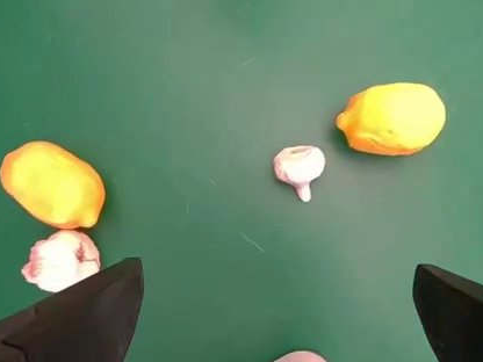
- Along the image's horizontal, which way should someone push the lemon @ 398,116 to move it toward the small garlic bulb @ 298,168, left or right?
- left
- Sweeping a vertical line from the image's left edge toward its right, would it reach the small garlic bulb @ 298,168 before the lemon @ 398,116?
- yes
